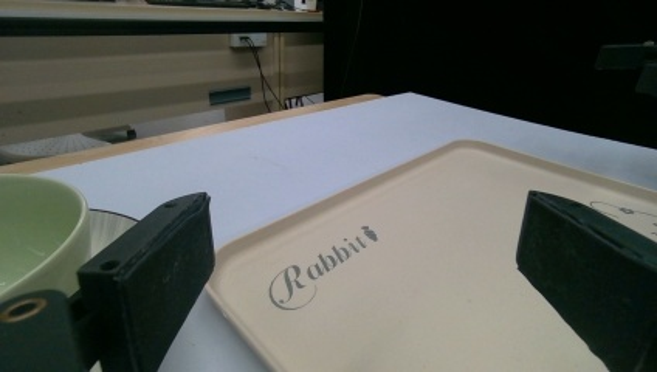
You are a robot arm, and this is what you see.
- point [203, 39] distance from viewpoint: 132.2 cm
- point [271, 355] distance from viewpoint: 16.3 cm
- point [417, 272] distance from viewpoint: 22.3 cm
- point [563, 171] distance from viewpoint: 36.7 cm
- point [541, 234] distance from viewpoint: 8.3 cm
- point [115, 70] distance from viewpoint: 116.4 cm
- point [28, 55] depth (from camera): 100.2 cm
